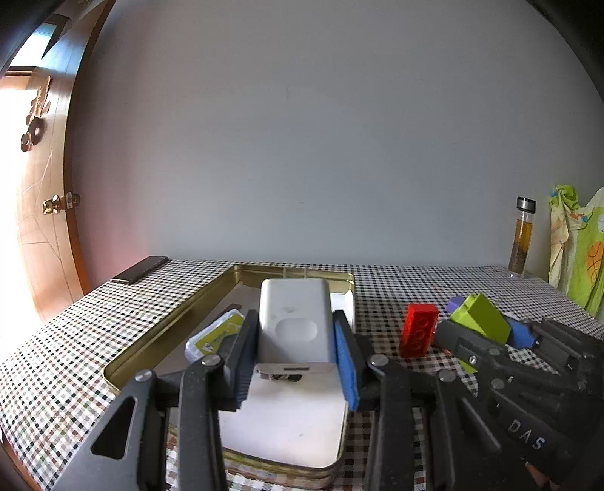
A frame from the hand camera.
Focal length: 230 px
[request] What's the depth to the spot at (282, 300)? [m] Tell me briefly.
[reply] It's roughly 0.113 m from the lens.
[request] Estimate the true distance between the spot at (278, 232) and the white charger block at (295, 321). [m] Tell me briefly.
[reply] Roughly 0.430 m.
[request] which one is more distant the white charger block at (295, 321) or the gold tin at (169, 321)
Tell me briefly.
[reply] I think the gold tin.
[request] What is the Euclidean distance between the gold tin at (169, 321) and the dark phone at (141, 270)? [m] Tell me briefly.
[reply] That's roughly 0.308 m.
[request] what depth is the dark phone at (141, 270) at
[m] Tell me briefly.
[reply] Looks like 0.442 m.
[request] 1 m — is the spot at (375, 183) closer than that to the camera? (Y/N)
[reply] Y.
